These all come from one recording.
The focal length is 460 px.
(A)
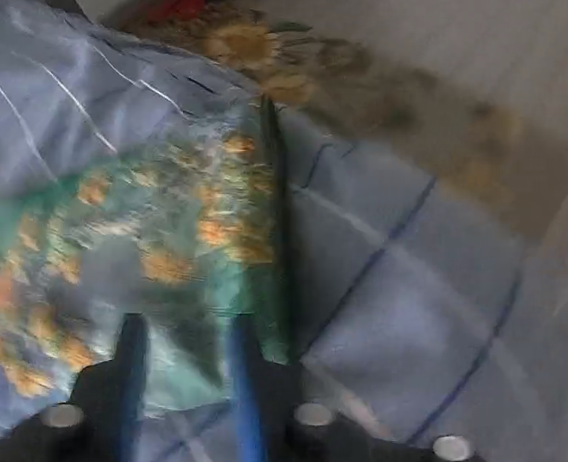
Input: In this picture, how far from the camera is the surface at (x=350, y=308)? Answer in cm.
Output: 17.2 cm
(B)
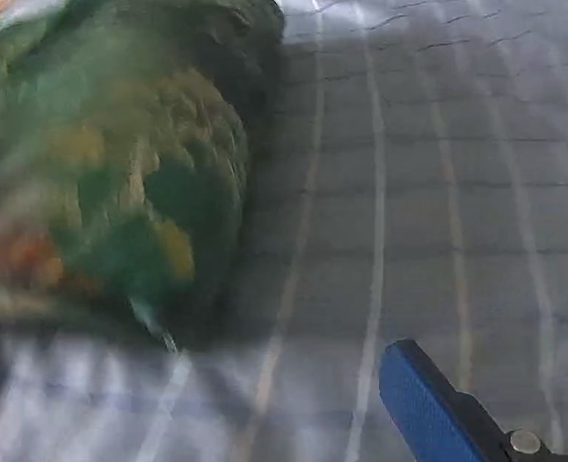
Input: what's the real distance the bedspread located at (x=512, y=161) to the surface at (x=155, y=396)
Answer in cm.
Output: 26.3 cm
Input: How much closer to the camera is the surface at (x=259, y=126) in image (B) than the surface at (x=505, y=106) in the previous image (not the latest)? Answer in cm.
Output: 61.3 cm
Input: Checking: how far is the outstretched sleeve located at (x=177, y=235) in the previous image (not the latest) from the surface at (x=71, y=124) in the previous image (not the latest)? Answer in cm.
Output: 18.2 cm
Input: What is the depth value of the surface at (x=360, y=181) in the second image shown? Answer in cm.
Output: 29.4 cm
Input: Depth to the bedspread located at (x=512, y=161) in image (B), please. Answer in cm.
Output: 27.9 cm
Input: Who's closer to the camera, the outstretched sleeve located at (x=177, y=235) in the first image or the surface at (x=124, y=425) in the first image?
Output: The surface at (x=124, y=425) in the first image
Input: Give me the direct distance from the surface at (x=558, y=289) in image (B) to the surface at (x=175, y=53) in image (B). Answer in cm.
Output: 27.0 cm
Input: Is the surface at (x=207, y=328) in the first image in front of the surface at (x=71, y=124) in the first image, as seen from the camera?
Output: Yes
